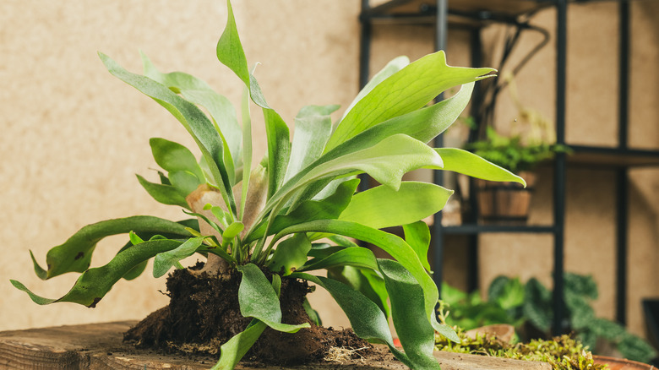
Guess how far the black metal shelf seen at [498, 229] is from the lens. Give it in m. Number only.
1.79
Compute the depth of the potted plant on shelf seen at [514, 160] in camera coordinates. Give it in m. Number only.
1.80
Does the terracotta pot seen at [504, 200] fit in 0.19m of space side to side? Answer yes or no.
Yes.
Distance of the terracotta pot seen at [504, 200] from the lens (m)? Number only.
1.80
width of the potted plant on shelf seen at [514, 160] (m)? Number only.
0.23
